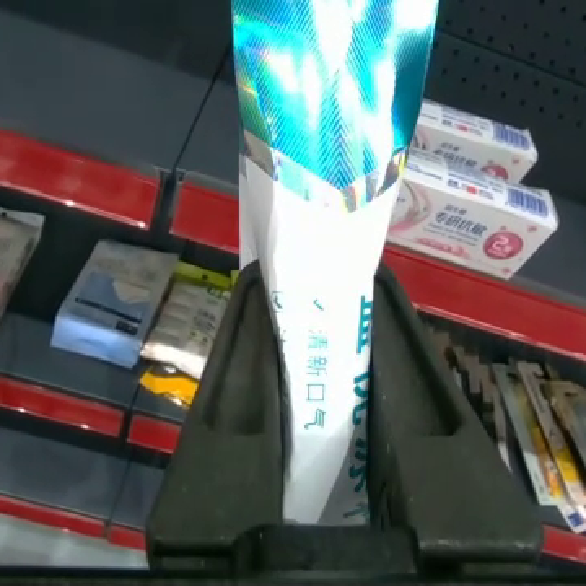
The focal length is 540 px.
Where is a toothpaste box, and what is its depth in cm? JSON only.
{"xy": [474, 220], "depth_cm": 39.1}
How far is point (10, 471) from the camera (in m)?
1.057
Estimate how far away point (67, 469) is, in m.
1.081
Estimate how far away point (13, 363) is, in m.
0.735
